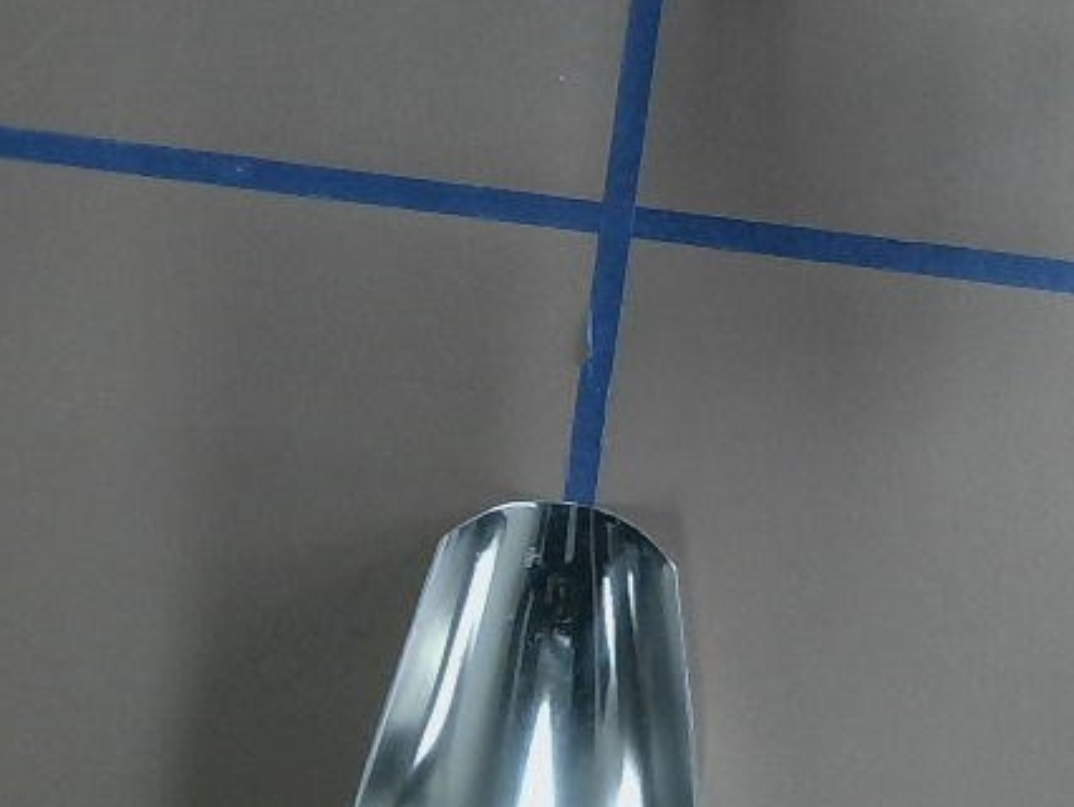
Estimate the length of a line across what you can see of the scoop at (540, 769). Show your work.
Physical size ≈ 9.4 cm
Edges: (366, 769), (692, 769)
Size in the image = 692 - 366 = 326 px
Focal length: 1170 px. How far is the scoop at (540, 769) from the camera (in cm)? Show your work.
Depth = focal length × physical size / size in the image = 1170 × 9.4 / 326 = 33.7 cm
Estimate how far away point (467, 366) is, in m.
0.36
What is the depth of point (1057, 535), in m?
0.36
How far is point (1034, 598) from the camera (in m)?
0.36
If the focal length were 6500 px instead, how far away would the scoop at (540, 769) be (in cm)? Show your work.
Depth = focal length × physical size / size in the image = 6500 × 9.4 / 326 = 187.4 cm
